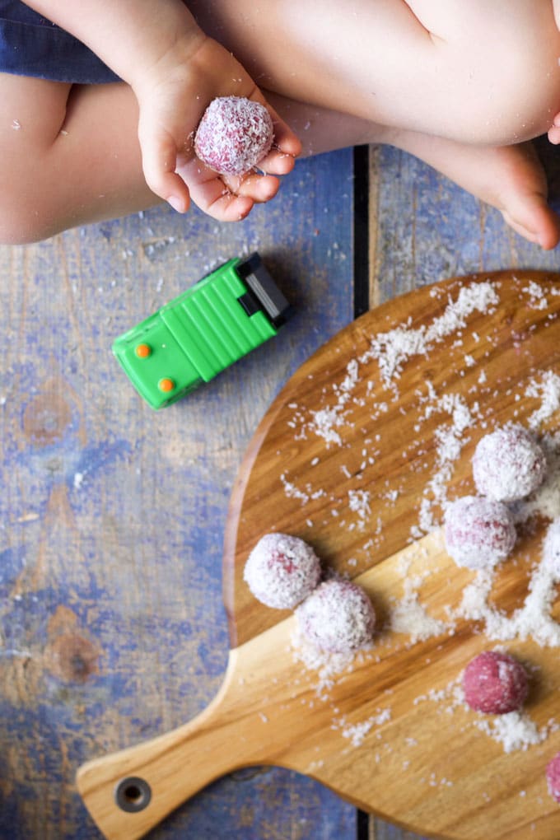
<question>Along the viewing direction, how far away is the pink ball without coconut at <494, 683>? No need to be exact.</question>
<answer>0.51 m</answer>
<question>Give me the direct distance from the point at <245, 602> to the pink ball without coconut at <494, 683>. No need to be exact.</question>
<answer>0.11 m</answer>
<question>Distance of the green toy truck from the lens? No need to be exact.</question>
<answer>0.54 m</answer>
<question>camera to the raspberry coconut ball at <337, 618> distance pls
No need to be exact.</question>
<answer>0.51 m</answer>
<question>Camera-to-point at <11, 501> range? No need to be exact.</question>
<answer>0.58 m</answer>
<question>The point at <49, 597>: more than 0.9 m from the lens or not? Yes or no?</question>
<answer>no</answer>
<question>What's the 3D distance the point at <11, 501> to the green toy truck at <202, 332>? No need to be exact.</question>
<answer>0.12 m</answer>
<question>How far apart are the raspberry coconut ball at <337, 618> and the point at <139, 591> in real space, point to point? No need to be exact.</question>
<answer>0.10 m</answer>
